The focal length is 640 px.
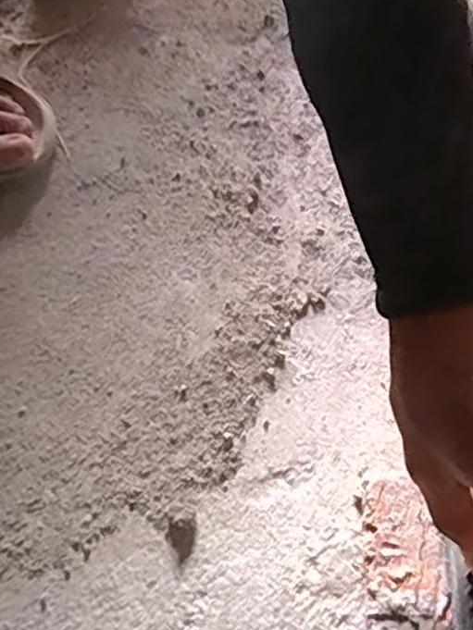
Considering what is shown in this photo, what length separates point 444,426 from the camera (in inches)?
9.36

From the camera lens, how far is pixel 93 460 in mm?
393

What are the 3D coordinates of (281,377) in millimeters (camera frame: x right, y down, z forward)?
(29, 40, 407)

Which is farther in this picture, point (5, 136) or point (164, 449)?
point (5, 136)

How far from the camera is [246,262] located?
444 millimetres

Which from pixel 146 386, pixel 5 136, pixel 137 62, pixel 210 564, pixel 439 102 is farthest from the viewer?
pixel 137 62

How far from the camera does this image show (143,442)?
39.5 cm

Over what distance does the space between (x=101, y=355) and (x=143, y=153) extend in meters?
0.17

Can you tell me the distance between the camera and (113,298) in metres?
0.44

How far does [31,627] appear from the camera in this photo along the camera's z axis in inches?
14.21

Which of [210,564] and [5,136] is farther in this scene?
[5,136]

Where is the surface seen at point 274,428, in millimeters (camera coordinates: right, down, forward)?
(24, 70, 394)

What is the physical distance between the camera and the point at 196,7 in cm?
54.9

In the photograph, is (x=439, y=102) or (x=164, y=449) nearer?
(x=439, y=102)

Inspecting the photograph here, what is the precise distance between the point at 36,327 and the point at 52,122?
6.79 inches

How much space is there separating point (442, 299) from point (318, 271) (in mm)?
196

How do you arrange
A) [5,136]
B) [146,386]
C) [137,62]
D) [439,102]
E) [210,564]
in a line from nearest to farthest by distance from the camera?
[439,102]
[210,564]
[146,386]
[5,136]
[137,62]

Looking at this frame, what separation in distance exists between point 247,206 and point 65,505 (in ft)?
0.77

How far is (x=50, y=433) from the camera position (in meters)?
0.40

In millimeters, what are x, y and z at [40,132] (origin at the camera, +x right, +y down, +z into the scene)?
(-151, -140, 498)

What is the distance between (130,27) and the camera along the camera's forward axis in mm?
550

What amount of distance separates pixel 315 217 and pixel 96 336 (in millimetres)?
172

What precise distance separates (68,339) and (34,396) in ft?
0.14
